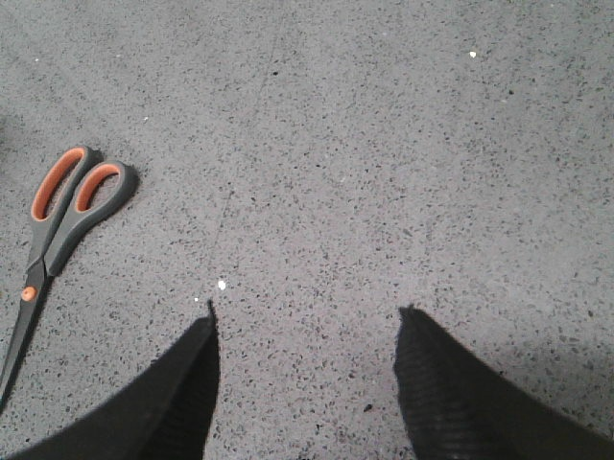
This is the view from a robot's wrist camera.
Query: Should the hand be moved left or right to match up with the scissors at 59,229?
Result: left
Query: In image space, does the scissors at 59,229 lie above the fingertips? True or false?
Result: true
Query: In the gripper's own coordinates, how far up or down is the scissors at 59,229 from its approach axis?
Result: down 5.4 centimetres
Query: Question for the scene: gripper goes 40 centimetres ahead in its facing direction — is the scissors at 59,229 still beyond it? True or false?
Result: false
